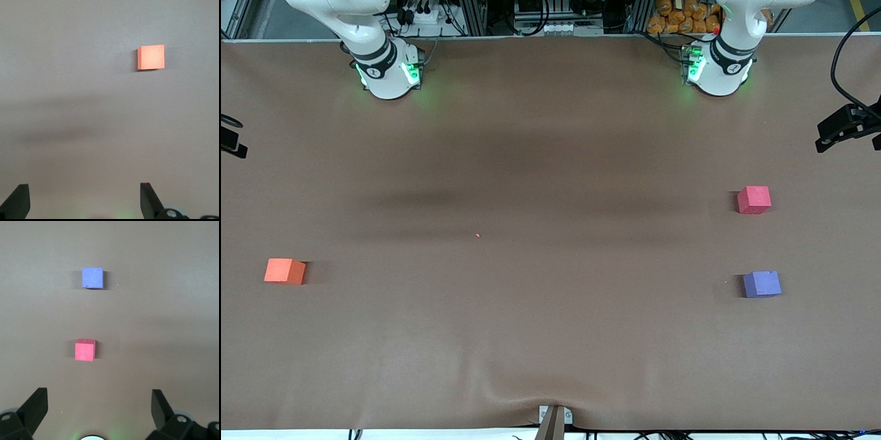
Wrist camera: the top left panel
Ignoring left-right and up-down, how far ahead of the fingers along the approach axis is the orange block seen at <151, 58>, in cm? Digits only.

35.7

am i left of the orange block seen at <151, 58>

yes

